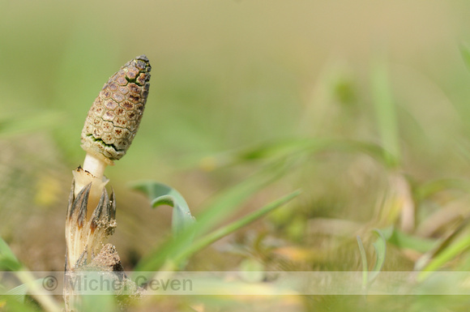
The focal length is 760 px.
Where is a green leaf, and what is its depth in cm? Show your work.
Position in the image: (185, 250)
Edges: (135, 269), (299, 193)
Size in the image = √((299 - 135)² + (269 - 193)²) = 181 px
Actual size ≈ 4.1 cm
Distance = focal length × actual size / size in the image = 760 × 4.1 / 181 = 17.2 cm
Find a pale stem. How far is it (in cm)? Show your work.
Position in the image: (91, 177)
Edges: (87, 219), (94, 155)
Size in the image = √((94 - 87)² + (219 - 155)²) = 64 px
Actual size ≈ 1.4 cm
Distance = focal length × actual size / size in the image = 760 × 1.4 / 64 = 16.6 cm
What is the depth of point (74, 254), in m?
0.164
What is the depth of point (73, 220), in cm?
16.5
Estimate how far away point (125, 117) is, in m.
0.162
